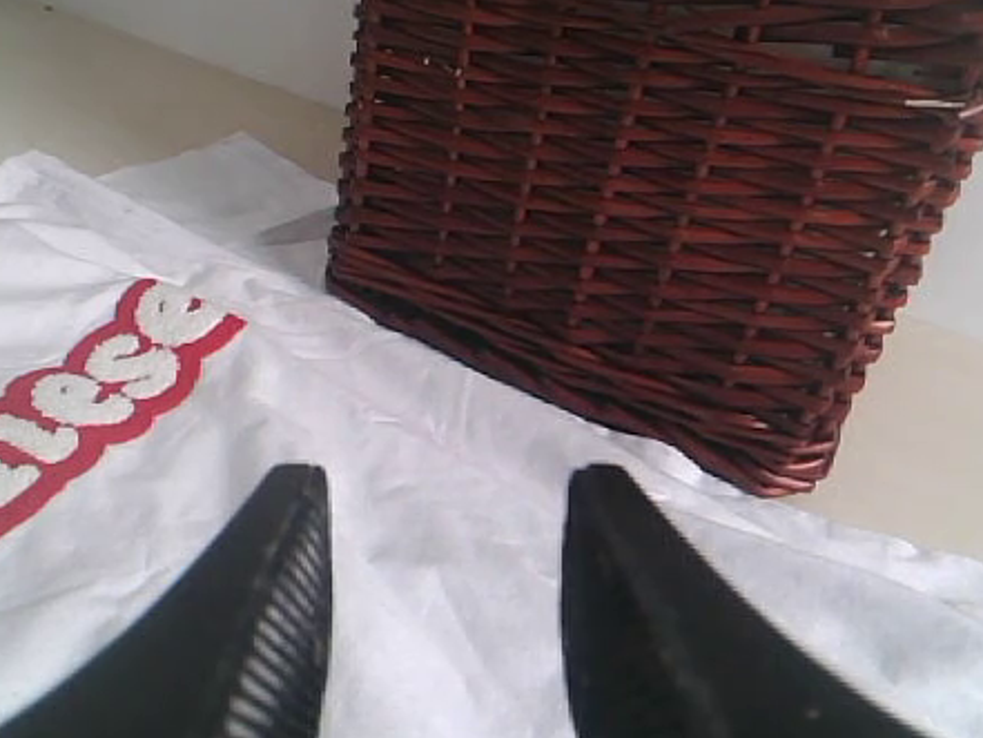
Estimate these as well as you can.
Best lateral move for the gripper to line up with the white T-shirt located at 10,404: left.
the on-screen vertical direction for getting the basket located at 703,3 to the white T-shirt located at 10,404 is down
In image coordinates, the basket located at 703,3 lies on the following side of the gripper: right.
